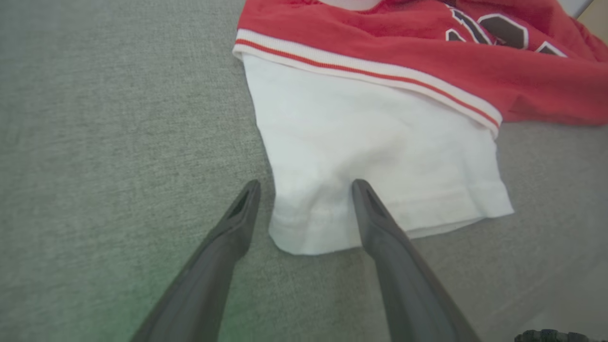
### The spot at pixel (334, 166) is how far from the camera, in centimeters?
Approx. 10.6 cm

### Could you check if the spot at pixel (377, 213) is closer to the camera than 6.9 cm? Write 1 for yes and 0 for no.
0

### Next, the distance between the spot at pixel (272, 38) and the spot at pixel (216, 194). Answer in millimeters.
Approx. 95 mm

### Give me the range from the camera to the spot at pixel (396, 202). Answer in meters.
Approx. 0.114 m

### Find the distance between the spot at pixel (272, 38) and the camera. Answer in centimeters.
Approx. 12.9 cm

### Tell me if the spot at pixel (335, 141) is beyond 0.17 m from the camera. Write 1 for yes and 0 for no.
0

